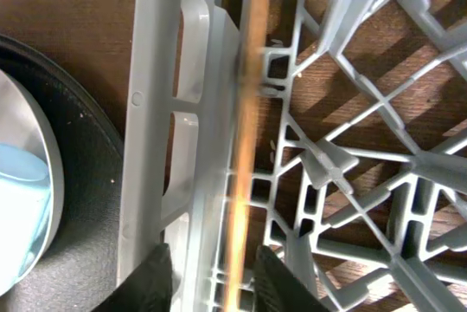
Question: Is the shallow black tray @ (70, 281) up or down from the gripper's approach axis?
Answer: down

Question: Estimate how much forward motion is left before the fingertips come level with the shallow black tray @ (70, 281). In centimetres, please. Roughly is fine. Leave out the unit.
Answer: 9

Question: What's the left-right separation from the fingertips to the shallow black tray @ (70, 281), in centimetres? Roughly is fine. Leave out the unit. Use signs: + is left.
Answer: 11

